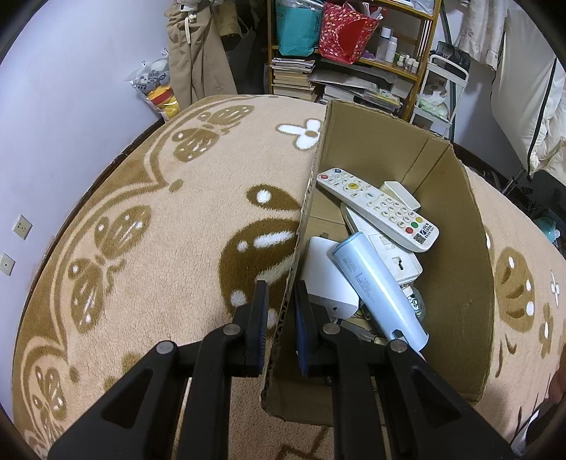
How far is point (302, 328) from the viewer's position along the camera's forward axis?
0.265 ft

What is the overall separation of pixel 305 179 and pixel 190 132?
240 mm

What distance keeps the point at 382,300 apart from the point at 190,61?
3.510ft

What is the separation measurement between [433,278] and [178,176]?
0.335 m

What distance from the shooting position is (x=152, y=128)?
0.965m

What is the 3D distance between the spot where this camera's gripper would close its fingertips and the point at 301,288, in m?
0.027

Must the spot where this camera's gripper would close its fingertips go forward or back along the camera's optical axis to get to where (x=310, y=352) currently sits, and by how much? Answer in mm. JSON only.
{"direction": "back", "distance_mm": 62}

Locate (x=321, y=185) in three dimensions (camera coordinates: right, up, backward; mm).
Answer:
(46, 51, -239)

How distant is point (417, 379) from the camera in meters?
0.049

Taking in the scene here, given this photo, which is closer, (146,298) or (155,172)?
(146,298)

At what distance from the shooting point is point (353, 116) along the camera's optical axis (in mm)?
187

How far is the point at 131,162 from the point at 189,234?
233 millimetres

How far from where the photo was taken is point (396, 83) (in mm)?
726

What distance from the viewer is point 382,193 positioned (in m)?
0.211

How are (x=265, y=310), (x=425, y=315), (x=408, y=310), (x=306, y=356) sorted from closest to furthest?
1. (x=306, y=356)
2. (x=265, y=310)
3. (x=408, y=310)
4. (x=425, y=315)

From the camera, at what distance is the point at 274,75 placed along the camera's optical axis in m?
0.844

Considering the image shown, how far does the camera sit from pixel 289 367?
15.6 centimetres

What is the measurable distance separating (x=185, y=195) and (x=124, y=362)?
215 mm

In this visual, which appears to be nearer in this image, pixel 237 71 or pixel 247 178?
pixel 247 178

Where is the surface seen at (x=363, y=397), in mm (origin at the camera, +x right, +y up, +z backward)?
(24, -47, -46)

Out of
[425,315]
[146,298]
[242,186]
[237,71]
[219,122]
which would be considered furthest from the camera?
[237,71]

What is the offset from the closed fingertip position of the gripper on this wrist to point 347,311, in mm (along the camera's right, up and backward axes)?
(55, -29, -30)

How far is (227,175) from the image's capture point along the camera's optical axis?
273 millimetres

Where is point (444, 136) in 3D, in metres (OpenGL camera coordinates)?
(1.002, 0.580, -0.958)

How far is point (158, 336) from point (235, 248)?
122mm

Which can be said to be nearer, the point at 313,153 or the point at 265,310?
the point at 265,310

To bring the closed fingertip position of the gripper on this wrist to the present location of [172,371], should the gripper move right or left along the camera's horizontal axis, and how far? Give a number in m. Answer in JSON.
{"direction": "left", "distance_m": 0.036}
